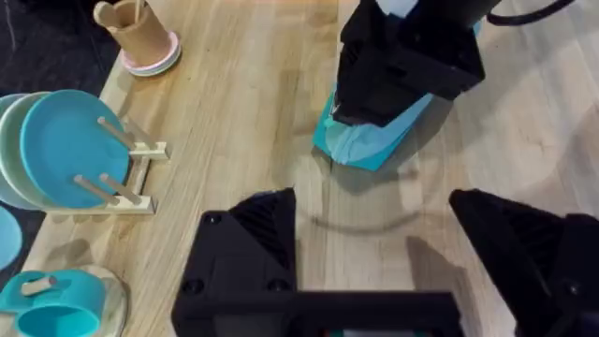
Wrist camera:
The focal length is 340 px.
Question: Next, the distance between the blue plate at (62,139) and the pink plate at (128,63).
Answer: approximately 7 inches

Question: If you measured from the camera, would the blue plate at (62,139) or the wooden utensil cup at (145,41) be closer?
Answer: the blue plate

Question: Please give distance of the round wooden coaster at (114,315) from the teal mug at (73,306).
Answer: approximately 3 inches

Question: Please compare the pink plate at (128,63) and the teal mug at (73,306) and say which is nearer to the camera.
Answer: the teal mug

